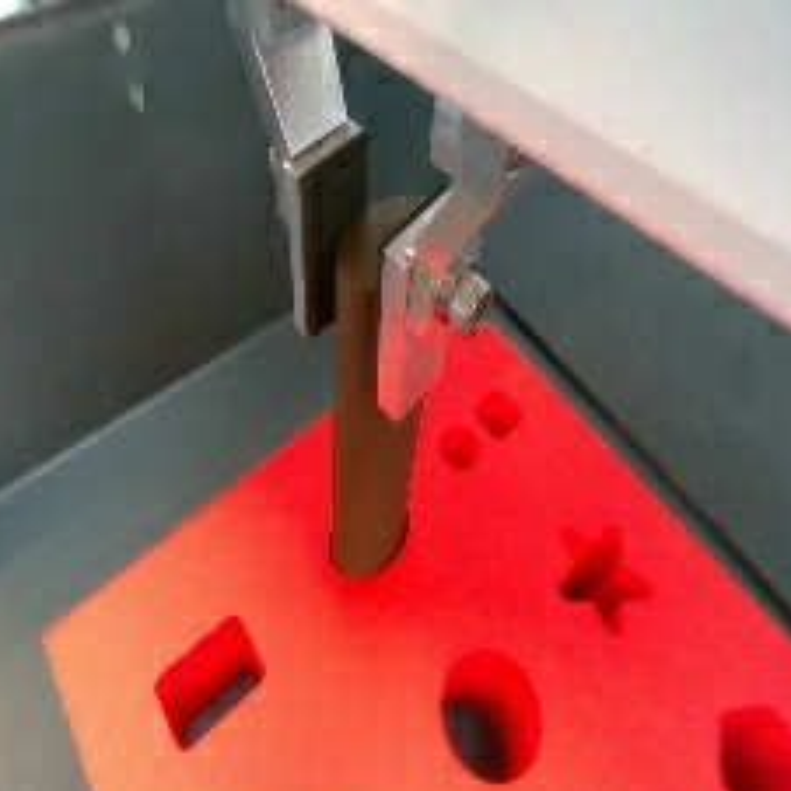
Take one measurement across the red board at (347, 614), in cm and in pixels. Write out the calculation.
True size ≈ 26.7 cm
Edge pixels: (71, 614), (761, 614)
Size in the image = 761 - 71 = 690 px
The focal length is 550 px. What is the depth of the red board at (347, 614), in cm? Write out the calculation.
Distance = focal length * true size / size in the image = 550 * 26.7 / 690 = 21.3 cm
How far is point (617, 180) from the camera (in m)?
0.066
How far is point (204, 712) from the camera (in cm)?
23.6
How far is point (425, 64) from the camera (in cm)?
7.9
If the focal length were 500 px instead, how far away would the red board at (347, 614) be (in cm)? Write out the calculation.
Distance = focal length * true size / size in the image = 500 * 26.7 / 690 = 19.3 cm
